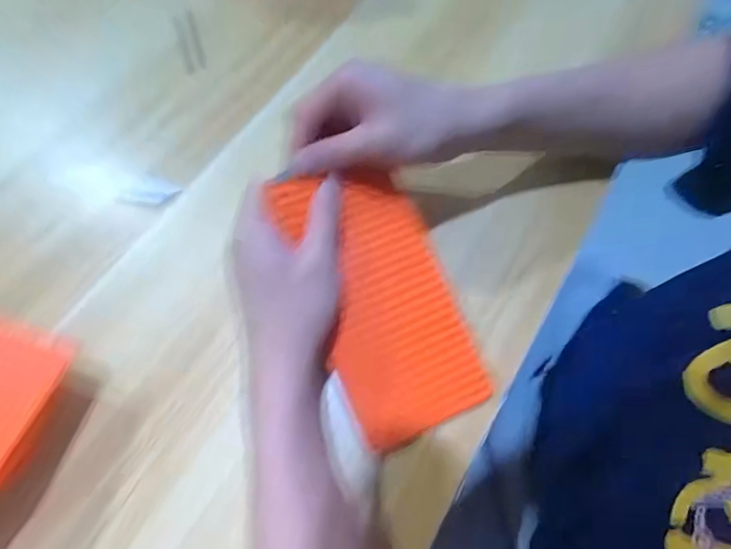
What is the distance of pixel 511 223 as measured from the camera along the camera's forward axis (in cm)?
37.6

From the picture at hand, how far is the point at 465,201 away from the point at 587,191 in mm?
112

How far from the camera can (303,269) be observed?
0.901ft

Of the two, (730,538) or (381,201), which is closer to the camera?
(730,538)

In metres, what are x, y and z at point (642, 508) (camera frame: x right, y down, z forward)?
(0.211, 0.178, 0.331)

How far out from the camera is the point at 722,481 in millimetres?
239

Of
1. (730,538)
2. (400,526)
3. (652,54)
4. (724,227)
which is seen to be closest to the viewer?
(730,538)

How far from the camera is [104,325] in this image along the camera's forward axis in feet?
1.225

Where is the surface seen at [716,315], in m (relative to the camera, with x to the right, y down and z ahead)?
(0.219, 0.025, 0.270)

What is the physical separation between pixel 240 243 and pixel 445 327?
15.1 cm

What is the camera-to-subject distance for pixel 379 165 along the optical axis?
0.305 m

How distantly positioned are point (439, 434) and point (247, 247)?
0.180 meters

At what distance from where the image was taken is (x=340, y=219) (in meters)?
0.303

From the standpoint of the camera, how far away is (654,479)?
33.2 centimetres

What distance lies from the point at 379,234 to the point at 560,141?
17.1cm

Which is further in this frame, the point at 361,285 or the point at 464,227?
the point at 464,227

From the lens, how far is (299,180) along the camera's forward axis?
293mm

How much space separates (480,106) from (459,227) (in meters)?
0.100

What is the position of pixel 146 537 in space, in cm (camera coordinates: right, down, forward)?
(-13.8, 16.5, 27.3)

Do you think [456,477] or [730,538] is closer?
[730,538]

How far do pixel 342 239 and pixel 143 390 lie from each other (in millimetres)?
175

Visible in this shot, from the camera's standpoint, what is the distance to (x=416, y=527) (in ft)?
0.920

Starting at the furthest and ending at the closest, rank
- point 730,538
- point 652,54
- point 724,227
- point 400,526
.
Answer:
point 724,227
point 652,54
point 400,526
point 730,538
